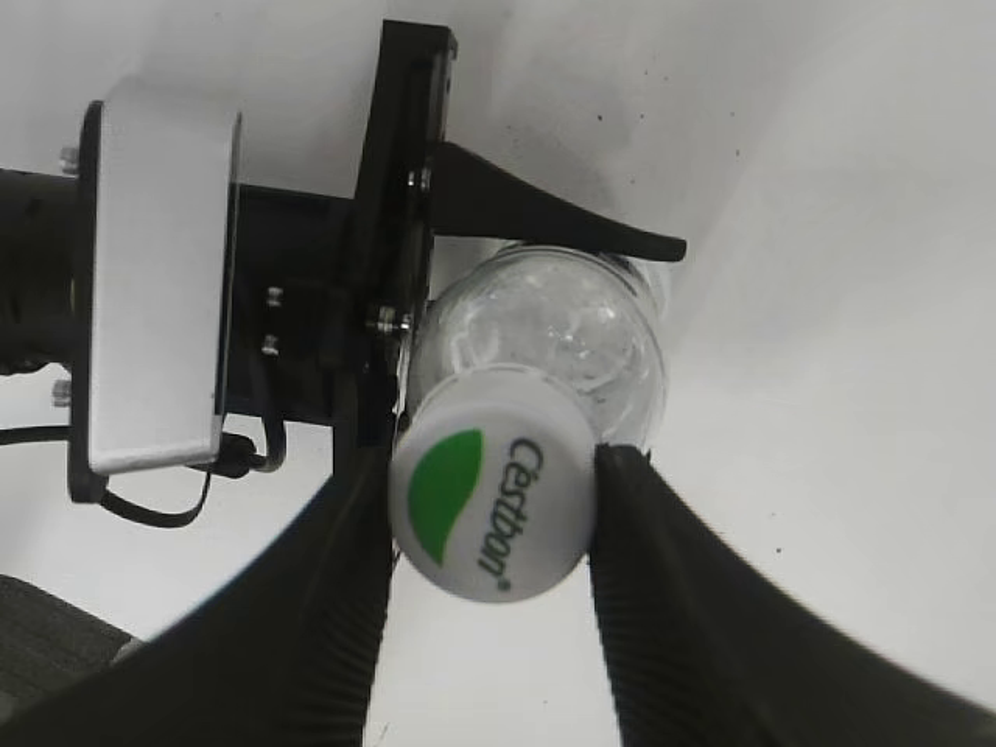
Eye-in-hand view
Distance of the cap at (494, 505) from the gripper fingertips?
1.1 cm
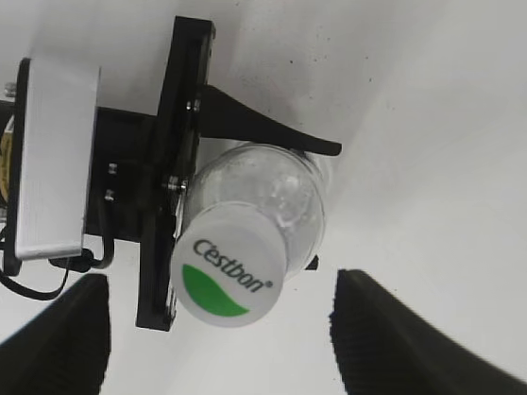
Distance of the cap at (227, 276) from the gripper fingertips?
0.8 cm
